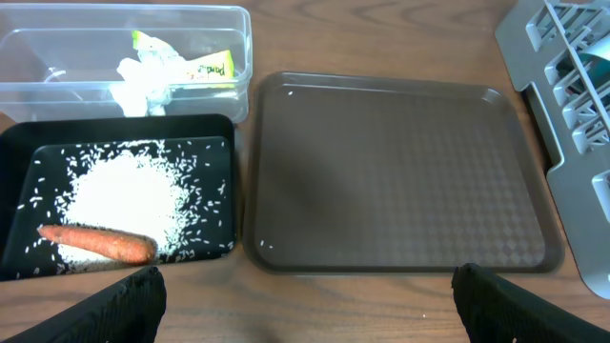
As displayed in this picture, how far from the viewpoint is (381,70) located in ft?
1.69

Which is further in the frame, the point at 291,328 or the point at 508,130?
the point at 508,130

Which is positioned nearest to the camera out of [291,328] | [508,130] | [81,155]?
[291,328]

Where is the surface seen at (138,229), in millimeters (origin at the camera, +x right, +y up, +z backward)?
(-200, -68, -364)

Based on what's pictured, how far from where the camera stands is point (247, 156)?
0.42 metres

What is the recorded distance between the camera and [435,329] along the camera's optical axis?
1.151 feet

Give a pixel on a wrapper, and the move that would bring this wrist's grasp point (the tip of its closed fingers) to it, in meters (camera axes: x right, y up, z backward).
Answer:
[206,66], offset (-0.150, 0.191, -0.364)

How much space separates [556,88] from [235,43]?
468mm

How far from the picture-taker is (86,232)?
343mm

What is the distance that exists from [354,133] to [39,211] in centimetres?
40.9

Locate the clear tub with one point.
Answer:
(48, 90)

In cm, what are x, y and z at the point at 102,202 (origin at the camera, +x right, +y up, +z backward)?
(-25.0, -3.7, -37.3)

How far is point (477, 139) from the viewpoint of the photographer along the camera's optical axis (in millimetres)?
470

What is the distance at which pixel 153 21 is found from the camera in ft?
1.34

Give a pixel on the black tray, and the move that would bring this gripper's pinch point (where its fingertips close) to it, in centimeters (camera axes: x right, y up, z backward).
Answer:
(19, 171), offset (-35.1, 3.3, -27.9)

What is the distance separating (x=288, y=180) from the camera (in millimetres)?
410

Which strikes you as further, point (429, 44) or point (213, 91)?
point (429, 44)

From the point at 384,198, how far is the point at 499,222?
160 mm

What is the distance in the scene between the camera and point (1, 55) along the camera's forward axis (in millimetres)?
378

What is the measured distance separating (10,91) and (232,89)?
0.24m
